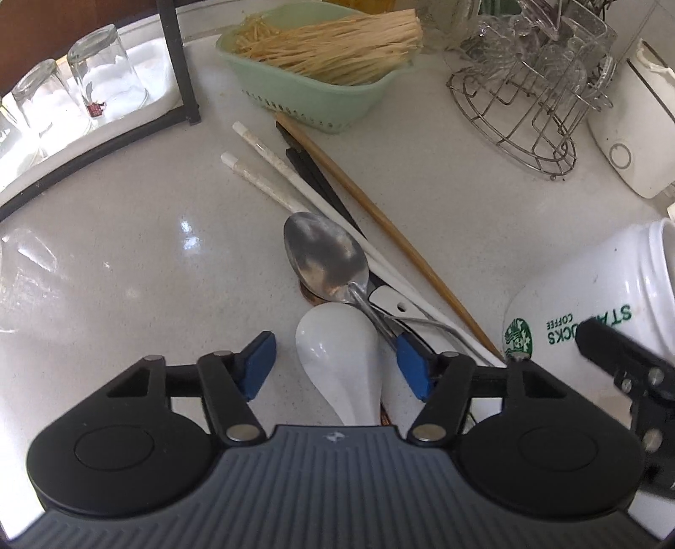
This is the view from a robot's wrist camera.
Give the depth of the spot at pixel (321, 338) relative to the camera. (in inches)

7 in

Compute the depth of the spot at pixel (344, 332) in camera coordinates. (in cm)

17 cm

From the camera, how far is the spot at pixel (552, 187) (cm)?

25 cm

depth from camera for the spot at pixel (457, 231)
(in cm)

21 cm

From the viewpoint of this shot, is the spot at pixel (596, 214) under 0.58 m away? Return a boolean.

True

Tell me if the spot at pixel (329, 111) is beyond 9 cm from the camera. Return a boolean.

True

